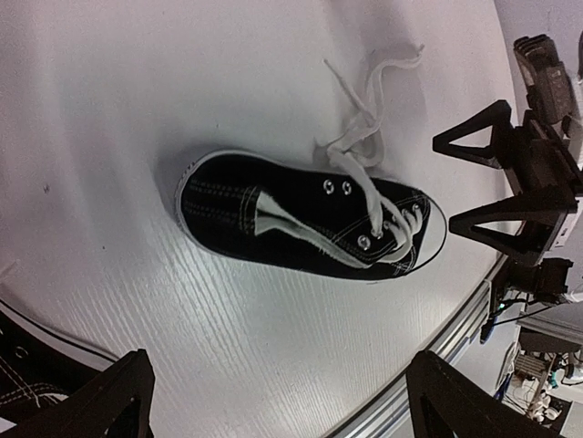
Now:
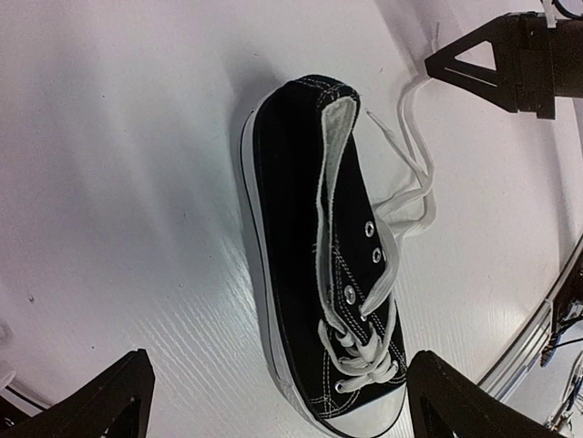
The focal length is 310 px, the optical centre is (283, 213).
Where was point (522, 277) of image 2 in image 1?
[466, 253]
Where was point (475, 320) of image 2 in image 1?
[428, 280]
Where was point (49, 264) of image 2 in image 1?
[77, 152]
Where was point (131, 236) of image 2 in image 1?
[167, 137]
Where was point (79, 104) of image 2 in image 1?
[141, 14]
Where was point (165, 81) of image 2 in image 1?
[217, 16]
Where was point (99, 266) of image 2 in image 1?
[130, 161]
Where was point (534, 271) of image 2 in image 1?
[475, 251]
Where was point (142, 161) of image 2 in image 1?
[189, 74]
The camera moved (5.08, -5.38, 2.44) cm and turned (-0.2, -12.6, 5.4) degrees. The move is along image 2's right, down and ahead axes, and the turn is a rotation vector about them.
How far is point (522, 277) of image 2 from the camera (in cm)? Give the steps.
Match in image 1: (466, 253)
Lens distortion: too large to triangulate
Depth by eye ≈ 31.2 cm
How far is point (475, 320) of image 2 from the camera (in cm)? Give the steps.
Match in image 1: (428, 280)
Lens distortion: too large to triangulate
Depth by eye ≈ 27.6 cm
